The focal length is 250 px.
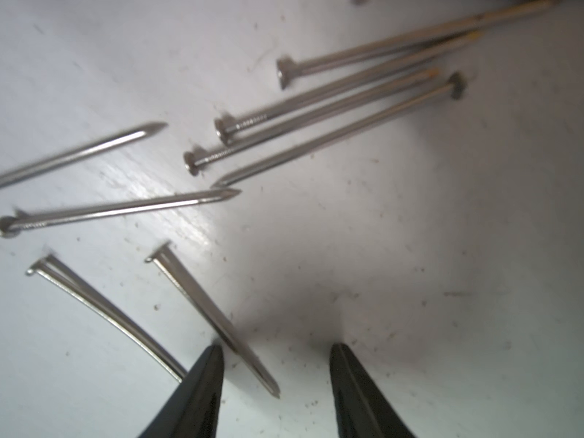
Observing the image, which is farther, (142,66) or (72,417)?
(72,417)

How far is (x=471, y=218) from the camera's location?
79 mm

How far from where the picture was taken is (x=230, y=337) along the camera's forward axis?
86mm

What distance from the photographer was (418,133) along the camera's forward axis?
70 mm

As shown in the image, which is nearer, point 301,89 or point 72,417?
point 301,89

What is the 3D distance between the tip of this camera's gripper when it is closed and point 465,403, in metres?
0.08

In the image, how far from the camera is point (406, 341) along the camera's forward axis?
0.303 feet

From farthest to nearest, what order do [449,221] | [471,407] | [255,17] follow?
[471,407], [449,221], [255,17]

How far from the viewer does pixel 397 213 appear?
0.252 feet

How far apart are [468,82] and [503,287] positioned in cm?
6.4

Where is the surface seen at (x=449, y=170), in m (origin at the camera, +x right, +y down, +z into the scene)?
(0.045, -0.013, 0.074)

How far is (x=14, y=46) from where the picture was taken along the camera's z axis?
0.06m

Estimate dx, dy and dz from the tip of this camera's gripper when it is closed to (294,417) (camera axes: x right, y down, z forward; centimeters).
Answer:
(0.7, 2.5, 0.5)

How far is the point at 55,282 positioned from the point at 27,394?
0.172 ft

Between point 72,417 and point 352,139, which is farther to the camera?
point 72,417

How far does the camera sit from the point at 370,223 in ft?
0.25

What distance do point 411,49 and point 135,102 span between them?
72 mm

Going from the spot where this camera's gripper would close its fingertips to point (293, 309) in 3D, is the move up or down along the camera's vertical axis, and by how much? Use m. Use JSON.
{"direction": "up", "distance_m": 0.021}

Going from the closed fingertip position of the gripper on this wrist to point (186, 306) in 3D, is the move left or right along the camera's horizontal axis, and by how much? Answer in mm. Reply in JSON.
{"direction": "left", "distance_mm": 29}

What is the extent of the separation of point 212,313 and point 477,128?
0.311ft

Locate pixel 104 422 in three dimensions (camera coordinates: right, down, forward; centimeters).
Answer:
(-7.6, 7.6, 9.4)

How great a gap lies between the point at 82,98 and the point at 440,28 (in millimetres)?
91

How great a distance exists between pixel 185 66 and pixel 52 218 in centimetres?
5.7

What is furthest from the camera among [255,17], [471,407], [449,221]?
[471,407]

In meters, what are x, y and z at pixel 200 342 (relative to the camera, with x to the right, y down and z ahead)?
(-0.033, 0.041, 0.086)

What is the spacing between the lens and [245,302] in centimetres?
8.2

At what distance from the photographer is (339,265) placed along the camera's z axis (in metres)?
0.08
